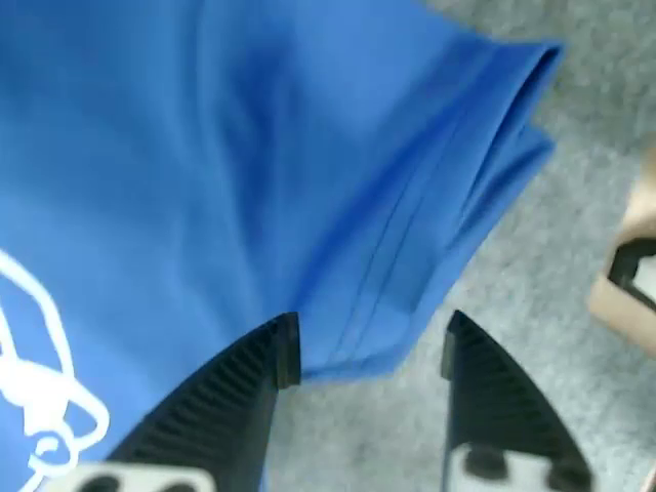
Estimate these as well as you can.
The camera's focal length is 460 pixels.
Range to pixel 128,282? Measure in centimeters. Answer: 16.5 cm
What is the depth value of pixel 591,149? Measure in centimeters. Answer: 14.3 cm
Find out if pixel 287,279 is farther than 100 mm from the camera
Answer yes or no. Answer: Yes
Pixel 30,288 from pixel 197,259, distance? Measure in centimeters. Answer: 6.1 cm
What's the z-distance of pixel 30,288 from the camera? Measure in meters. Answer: 0.165 m
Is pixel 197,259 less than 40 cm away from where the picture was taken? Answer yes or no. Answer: Yes
